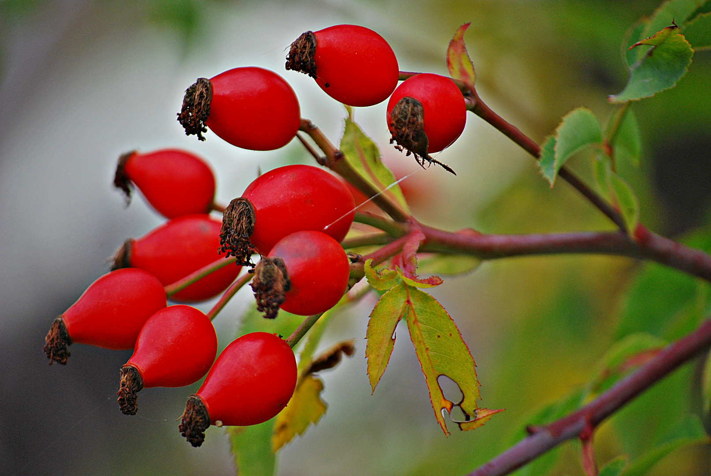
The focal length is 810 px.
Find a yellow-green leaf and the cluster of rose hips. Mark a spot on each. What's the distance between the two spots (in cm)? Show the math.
Yellow-green leaf: at (442, 355), depth ≈ 12.9 cm
Cluster of rose hips: at (247, 229), depth ≈ 12.4 cm
Offset across the image ≈ 3.6 cm
Depth offset = 12.9 − 12.4 = 0.5 cm
Total distance = √(offset across the image² + depth offset²) = √(3.6² + 0.5²) = 3.6 cm
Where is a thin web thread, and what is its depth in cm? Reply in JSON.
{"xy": [372, 198], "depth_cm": 14.2}
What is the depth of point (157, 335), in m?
0.126
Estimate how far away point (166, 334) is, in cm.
12.6
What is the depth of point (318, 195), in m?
0.128
